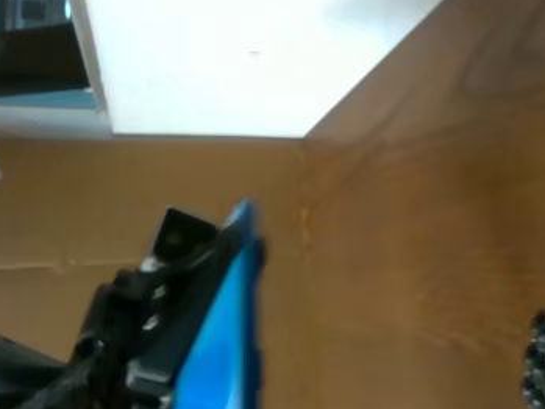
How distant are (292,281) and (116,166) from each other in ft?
1.220

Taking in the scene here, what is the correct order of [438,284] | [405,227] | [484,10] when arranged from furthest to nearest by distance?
[405,227]
[438,284]
[484,10]

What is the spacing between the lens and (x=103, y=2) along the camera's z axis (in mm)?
497

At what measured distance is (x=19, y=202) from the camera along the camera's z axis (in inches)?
32.46

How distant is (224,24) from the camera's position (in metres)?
0.534

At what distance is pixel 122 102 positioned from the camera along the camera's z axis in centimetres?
76.8

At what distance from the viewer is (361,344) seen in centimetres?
71.6

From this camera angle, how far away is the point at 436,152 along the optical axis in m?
0.511

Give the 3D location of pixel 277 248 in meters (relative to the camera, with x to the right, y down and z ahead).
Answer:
(0.011, 0.082, 0.940)

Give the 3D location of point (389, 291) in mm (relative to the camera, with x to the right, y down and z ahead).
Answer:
(147, 108, 624)

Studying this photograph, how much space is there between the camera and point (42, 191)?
838mm

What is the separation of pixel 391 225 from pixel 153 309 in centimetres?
41.3

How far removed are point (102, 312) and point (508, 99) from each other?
1.127 ft

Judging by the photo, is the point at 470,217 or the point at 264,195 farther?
the point at 264,195

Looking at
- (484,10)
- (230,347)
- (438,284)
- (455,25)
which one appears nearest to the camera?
(230,347)

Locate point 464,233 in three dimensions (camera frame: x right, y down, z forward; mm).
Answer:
(183, 28, 470)

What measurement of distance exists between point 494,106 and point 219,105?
454 millimetres

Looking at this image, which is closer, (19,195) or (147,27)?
(147,27)

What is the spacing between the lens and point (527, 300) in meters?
0.390

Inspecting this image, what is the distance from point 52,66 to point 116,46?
0.742 feet

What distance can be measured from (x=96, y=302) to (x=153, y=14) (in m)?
0.346

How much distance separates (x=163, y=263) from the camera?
0.308m

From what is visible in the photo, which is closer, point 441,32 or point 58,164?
point 441,32
